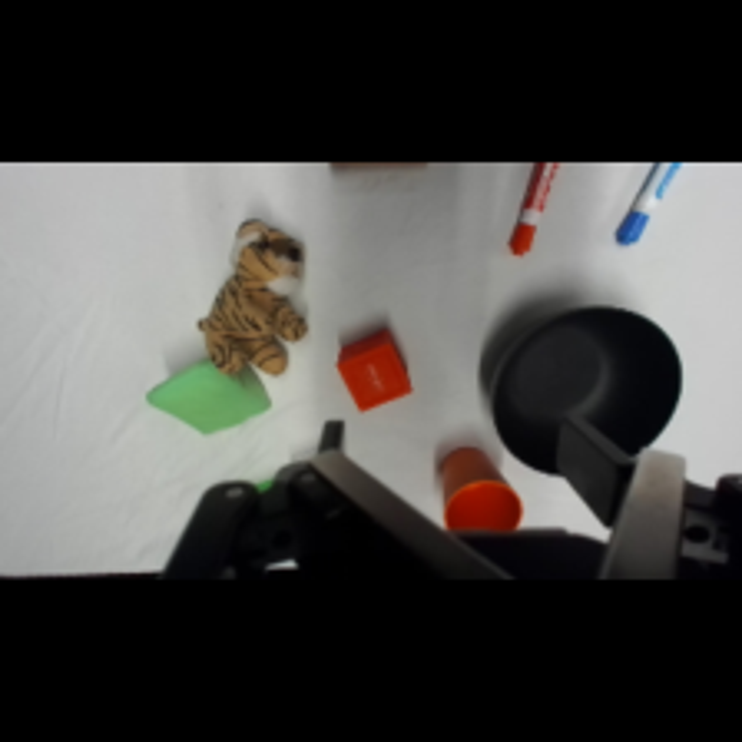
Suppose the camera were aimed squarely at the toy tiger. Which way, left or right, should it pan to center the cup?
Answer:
right
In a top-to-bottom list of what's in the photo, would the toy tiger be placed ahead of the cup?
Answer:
yes
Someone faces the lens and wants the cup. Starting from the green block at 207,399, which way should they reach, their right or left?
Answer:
left
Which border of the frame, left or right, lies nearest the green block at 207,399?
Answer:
left
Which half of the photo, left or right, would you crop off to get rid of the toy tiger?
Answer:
left
